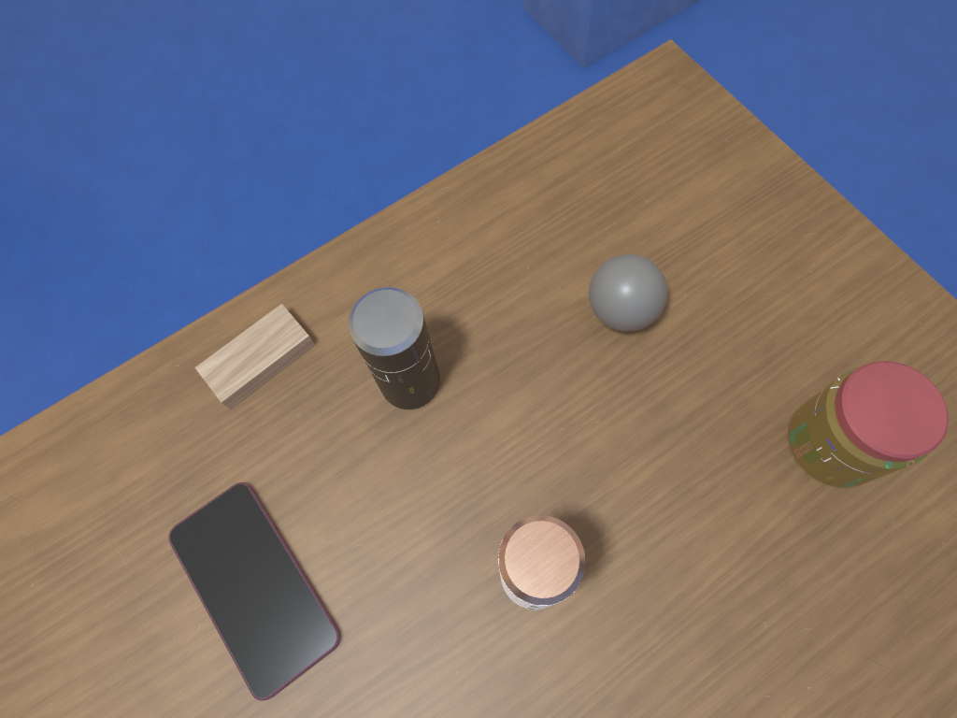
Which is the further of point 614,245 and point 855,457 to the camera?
point 614,245

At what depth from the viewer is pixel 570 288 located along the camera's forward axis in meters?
0.621

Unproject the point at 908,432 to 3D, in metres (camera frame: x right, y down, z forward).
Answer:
(0.296, 0.050, 0.460)

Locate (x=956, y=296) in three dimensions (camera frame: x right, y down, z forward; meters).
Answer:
(0.893, -0.116, 1.252)

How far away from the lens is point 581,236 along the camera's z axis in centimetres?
64.1

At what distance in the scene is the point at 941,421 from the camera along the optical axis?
1.517ft

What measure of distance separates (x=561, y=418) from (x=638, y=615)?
0.546ft

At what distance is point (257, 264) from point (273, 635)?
962mm

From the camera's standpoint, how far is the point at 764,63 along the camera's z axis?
147.5 centimetres

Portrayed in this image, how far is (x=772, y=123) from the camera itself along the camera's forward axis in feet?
4.640

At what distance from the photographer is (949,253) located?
4.217 feet

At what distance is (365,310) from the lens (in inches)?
18.55

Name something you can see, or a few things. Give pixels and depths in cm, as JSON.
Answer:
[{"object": "can", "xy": [395, 346], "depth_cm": 46.1}]

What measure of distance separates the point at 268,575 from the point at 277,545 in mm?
23

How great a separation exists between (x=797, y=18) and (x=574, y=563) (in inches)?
62.10

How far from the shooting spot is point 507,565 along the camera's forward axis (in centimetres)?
40.4

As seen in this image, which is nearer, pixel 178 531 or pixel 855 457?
pixel 855 457

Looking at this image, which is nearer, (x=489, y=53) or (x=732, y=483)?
(x=732, y=483)
